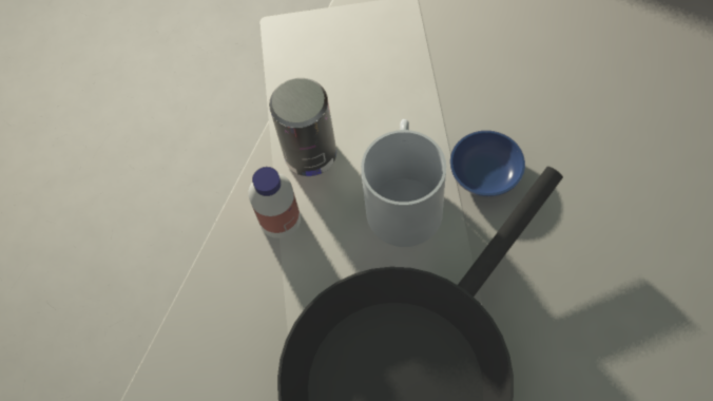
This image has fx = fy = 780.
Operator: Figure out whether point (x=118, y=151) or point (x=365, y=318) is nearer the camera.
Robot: point (x=365, y=318)
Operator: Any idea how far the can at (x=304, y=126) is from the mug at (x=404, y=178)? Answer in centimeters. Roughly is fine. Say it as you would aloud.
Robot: sixteen centimetres
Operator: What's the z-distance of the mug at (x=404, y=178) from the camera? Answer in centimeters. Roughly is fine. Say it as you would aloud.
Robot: ninety-four centimetres
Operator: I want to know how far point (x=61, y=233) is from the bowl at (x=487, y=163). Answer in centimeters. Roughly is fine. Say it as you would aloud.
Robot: one hundred twenty-six centimetres
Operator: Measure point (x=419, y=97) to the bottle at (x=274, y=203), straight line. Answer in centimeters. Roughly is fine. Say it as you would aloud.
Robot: twenty-six centimetres
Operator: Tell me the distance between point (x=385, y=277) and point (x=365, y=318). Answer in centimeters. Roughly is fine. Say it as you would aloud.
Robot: five centimetres
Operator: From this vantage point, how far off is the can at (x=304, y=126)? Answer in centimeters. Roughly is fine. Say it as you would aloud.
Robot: eighty-five centimetres
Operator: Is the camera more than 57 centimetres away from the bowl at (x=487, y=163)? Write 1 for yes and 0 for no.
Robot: 1
